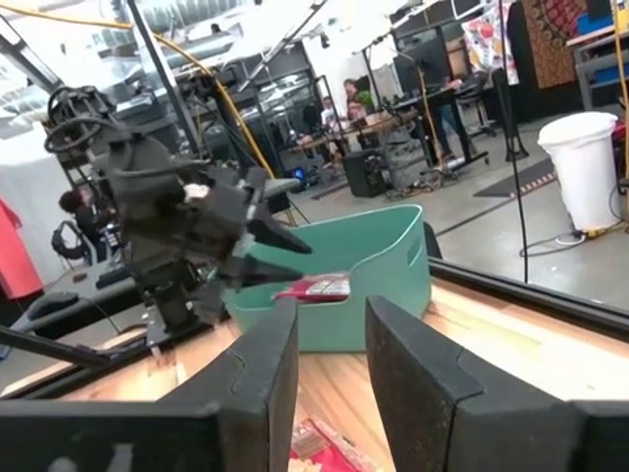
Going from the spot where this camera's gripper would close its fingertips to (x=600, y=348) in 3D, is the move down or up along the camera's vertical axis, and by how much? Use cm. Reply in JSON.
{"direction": "down", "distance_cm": 7.8}

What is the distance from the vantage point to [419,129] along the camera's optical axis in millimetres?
4099

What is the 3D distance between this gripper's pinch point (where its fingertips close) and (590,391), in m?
0.321

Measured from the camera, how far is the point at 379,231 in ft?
1.989

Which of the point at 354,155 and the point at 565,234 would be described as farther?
the point at 354,155

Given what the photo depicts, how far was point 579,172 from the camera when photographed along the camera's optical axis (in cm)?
226.5

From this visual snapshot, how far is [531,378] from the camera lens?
14.46 inches

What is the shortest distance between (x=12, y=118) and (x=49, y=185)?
722 mm

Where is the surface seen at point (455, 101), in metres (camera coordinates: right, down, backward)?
(1.273, -1.218, -3.916)

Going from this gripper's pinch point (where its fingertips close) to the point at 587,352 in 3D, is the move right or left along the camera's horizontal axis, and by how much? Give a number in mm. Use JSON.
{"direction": "right", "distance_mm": 230}

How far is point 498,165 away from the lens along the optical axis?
4.303 meters

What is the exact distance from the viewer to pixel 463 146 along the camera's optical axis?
4262 millimetres

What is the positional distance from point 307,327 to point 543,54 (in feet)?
17.818

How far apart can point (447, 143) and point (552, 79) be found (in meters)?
1.614

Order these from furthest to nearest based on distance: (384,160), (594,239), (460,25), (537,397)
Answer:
(384,160) > (460,25) > (594,239) > (537,397)

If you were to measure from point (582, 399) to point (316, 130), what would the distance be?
196.68 inches

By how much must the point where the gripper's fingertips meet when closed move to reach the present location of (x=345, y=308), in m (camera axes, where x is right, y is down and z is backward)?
(0.028, 0.062, -0.370)

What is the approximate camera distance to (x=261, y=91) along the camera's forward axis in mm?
5048

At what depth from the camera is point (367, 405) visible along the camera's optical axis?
0.400 metres

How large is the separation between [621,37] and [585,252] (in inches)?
47.10

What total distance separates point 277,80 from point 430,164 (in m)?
2.082

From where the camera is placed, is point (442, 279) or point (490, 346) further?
point (442, 279)

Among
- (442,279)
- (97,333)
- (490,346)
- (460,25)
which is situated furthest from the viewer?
(460,25)

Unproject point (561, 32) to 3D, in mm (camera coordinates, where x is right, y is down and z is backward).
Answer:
(2648, -2188, -4657)

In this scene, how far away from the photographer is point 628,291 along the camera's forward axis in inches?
69.46

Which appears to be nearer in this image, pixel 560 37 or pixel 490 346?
pixel 490 346

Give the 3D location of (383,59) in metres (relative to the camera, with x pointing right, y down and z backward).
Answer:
(0.713, -1.839, -4.481)
